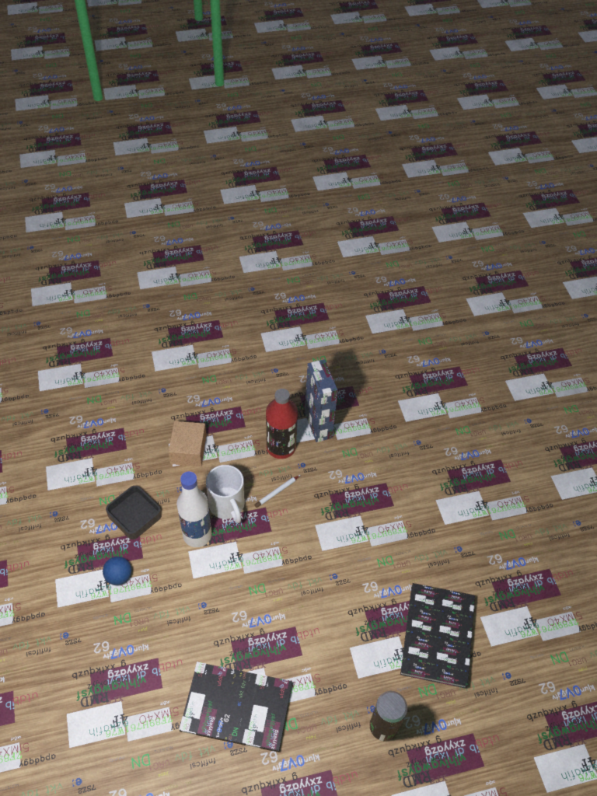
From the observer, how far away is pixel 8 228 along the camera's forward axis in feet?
7.447

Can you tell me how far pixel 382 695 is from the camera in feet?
4.759

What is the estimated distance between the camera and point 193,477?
5.170ft

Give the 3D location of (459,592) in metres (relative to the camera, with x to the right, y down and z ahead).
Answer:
(0.321, 0.389, 1.689)

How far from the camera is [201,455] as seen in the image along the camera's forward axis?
1.846m

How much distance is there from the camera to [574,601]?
1700 millimetres

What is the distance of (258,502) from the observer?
5.901 ft

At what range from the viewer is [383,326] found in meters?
2.106

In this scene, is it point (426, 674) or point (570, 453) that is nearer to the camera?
point (426, 674)

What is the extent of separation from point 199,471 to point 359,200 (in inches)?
38.16

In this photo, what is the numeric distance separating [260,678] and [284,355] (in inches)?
30.73

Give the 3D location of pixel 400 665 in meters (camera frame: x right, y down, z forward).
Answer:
(0.195, 0.510, 1.615)

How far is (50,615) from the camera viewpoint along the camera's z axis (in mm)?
1653

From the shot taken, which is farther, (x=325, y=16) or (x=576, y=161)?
(x=325, y=16)

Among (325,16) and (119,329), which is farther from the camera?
(325,16)

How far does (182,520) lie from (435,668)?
56.2 centimetres

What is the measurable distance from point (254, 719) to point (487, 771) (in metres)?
0.425
